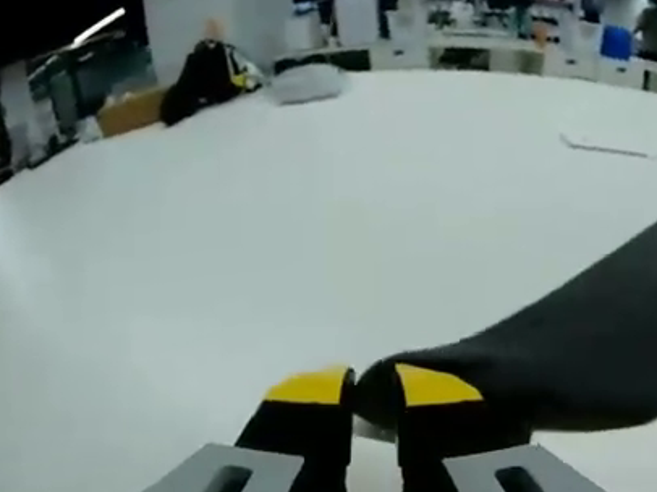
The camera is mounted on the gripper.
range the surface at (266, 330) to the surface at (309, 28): 104 in
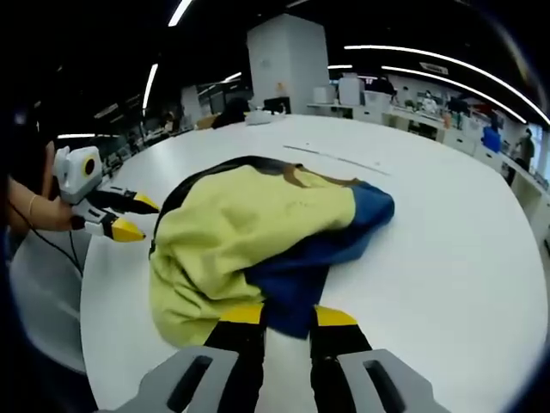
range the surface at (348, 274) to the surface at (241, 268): 4 in
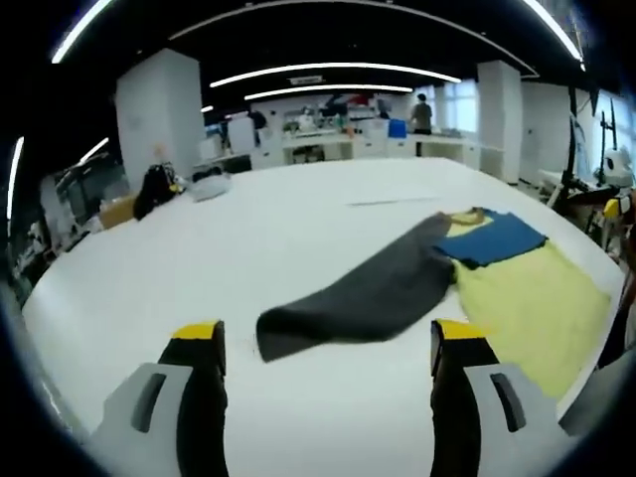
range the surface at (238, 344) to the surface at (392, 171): 32 in
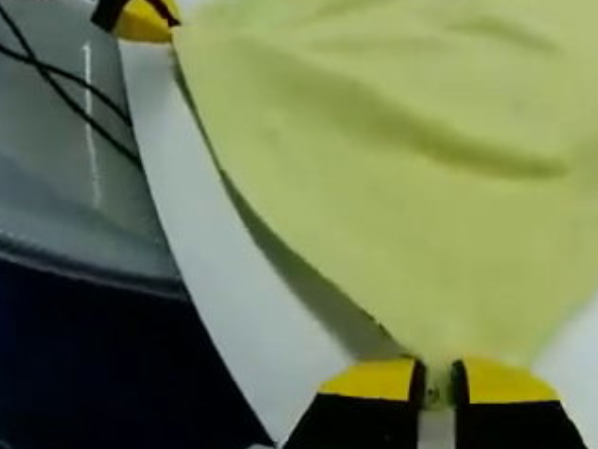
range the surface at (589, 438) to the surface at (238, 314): 6 in
